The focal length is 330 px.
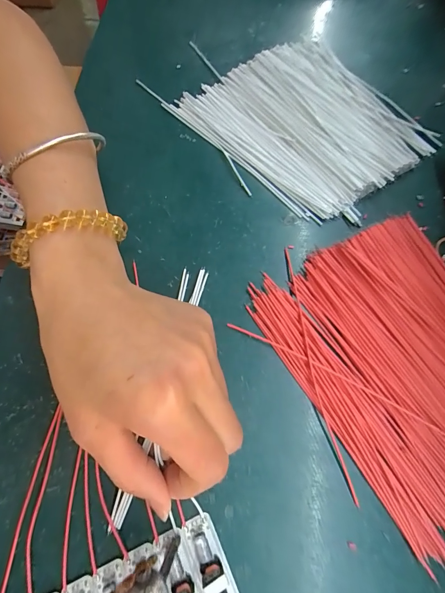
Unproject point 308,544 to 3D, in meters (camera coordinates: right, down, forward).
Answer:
(0.040, 0.119, 0.178)

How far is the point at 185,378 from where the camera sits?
0.436ft

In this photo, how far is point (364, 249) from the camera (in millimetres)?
208

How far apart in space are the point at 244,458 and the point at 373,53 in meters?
0.332

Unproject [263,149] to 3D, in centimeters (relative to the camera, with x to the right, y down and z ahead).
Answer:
(3.0, -11.2, 24.1)

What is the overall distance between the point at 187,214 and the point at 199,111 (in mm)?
96

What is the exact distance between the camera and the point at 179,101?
0.812ft

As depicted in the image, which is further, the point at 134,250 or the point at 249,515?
the point at 134,250

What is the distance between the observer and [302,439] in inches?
7.50

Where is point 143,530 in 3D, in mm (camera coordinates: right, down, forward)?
(-40, 113, 169)

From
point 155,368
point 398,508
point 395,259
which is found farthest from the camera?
point 395,259

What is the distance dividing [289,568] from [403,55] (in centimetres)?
37.3

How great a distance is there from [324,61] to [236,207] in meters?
0.157

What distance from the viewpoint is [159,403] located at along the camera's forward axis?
124 mm

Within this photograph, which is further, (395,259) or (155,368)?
(395,259)

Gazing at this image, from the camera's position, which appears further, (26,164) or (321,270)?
(321,270)

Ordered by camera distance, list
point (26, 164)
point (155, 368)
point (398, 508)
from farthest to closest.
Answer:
point (398, 508) → point (26, 164) → point (155, 368)

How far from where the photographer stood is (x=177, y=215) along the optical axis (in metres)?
0.221

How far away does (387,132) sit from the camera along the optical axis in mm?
247

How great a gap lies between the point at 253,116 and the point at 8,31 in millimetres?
175

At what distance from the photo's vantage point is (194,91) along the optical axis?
25.0 cm

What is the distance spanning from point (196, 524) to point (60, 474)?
0.073 meters

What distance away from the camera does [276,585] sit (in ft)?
0.562
